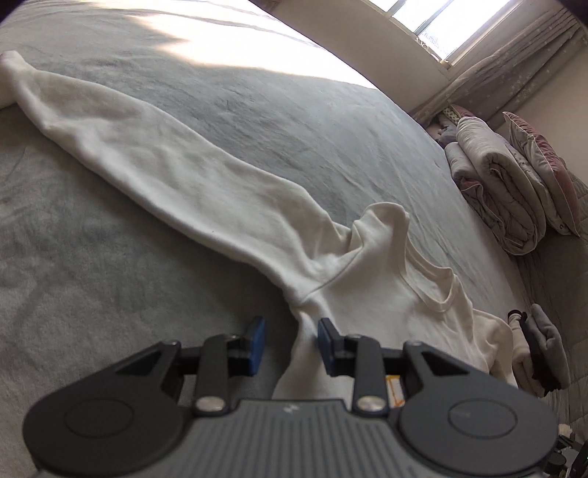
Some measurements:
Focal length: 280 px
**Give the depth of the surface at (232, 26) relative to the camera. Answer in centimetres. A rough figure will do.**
It's 53 cm away.

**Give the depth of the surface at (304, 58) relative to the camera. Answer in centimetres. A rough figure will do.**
It's 66 cm away.

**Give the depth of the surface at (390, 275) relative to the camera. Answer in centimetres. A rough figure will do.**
It's 26 cm away.

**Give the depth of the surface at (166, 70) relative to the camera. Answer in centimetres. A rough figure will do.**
It's 26 cm away.

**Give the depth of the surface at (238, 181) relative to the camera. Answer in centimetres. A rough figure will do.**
It's 22 cm away.

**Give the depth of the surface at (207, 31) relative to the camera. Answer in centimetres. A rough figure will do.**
It's 41 cm away.

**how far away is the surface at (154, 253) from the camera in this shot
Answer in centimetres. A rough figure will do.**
Roughly 15 cm.

